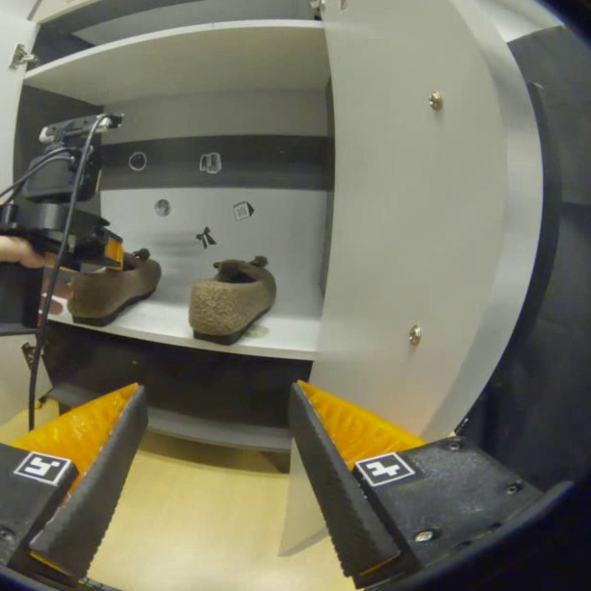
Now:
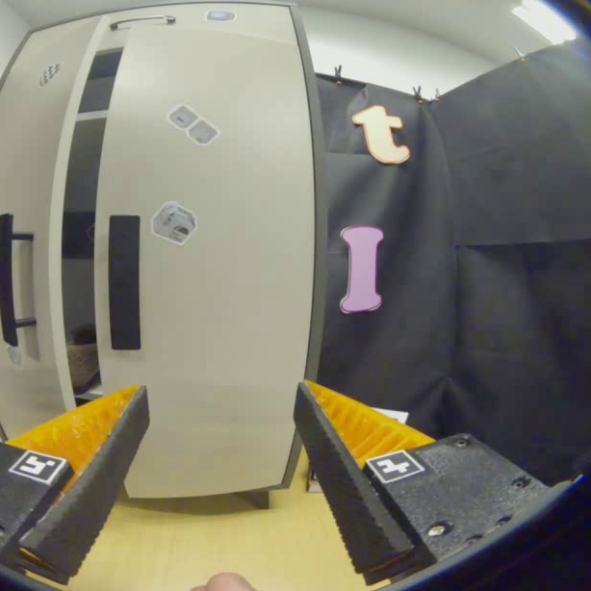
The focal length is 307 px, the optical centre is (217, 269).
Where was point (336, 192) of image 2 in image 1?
hidden
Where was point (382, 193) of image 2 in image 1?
hidden
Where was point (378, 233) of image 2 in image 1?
hidden
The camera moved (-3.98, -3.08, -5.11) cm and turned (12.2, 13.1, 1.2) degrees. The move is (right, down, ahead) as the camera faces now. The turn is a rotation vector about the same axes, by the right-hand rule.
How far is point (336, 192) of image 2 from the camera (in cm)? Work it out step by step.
Match in image 1: hidden, so can't triangulate
Depth by eye ≈ 88.9 cm
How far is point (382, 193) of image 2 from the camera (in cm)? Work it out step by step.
Match in image 1: hidden, so can't triangulate
Depth by eye ≈ 88.1 cm
